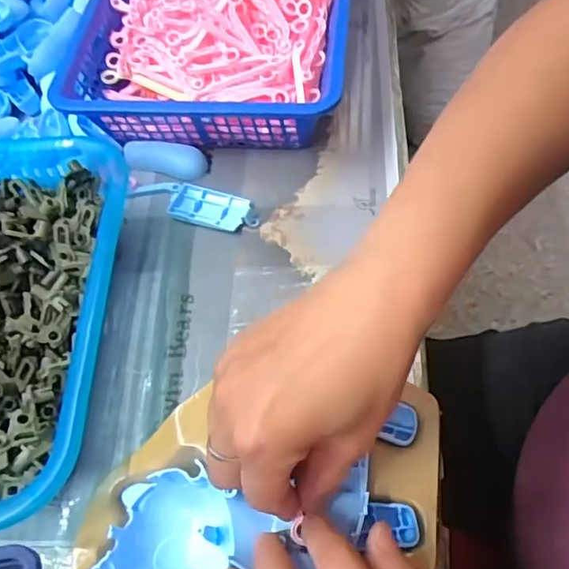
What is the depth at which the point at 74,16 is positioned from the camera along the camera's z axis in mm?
493

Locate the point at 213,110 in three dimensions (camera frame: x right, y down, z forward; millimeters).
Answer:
(-49, -121, 391)

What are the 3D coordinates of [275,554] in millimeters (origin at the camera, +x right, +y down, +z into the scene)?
(-4, 120, 229)

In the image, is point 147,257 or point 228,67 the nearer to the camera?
point 147,257

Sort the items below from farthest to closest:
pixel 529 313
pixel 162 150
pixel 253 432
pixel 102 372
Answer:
1. pixel 529 313
2. pixel 162 150
3. pixel 102 372
4. pixel 253 432

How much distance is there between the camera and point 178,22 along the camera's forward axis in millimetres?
457

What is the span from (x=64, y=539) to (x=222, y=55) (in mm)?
368

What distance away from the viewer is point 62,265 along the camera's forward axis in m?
0.367

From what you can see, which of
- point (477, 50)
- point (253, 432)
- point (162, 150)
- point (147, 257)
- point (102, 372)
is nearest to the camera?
point (253, 432)

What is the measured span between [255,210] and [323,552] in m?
0.259

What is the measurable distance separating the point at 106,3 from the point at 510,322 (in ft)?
3.074

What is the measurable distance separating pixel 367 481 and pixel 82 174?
27.6 cm

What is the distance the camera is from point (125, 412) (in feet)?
1.122

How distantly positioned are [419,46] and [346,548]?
46.57 inches

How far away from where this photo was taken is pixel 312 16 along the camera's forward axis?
45.5 cm

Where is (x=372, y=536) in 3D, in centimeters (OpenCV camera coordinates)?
(3.9, 11.1, 22.7)

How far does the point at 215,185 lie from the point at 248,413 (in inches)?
10.35

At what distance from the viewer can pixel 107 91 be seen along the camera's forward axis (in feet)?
1.513

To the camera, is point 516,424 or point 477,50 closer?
point 516,424

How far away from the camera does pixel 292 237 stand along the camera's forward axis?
0.400m

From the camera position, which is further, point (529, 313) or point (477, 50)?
point (477, 50)

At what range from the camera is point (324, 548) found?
0.708 feet

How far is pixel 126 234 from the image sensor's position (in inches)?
16.62
